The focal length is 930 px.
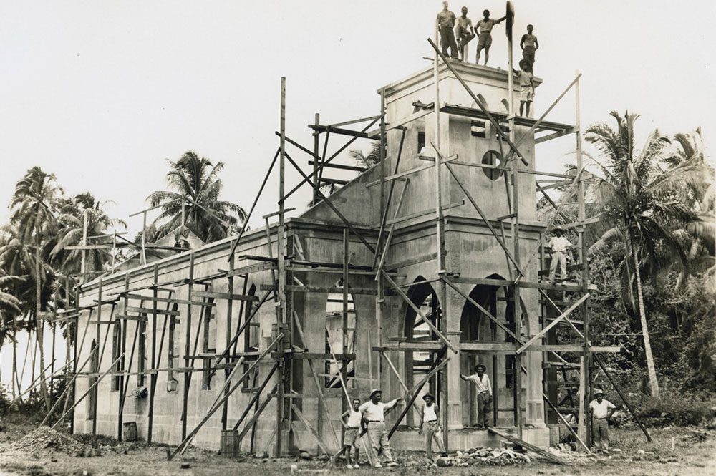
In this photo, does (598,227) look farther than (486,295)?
Yes

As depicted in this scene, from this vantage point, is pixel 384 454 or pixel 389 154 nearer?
pixel 384 454

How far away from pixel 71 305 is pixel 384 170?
96.3ft

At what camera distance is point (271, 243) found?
2478 centimetres

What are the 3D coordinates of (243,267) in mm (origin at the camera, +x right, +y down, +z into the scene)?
(-3131, 800, 25391)

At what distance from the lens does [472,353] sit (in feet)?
77.7

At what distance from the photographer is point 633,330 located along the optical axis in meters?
40.9

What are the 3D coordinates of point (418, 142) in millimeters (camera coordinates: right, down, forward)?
(1679, -2663, 25859)

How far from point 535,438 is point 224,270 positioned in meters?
9.30

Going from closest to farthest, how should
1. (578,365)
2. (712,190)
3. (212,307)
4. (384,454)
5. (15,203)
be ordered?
(384,454) → (578,365) → (212,307) → (712,190) → (15,203)

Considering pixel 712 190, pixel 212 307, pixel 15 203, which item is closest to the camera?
pixel 212 307

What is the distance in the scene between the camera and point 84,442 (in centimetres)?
2916

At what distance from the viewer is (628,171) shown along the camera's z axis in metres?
37.1

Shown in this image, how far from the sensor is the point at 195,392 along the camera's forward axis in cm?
2777

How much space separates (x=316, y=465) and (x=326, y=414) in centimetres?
123

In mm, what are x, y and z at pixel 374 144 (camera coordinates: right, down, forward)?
(849, -4945, 49125)

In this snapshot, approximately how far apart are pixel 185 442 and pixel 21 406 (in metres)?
30.8

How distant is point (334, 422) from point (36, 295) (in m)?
34.0

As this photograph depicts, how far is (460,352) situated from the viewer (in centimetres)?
2434

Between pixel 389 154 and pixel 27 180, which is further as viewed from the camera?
pixel 27 180

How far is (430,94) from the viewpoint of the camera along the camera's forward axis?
1008 inches

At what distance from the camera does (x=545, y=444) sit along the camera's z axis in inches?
913

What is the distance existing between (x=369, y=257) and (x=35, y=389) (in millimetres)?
33955
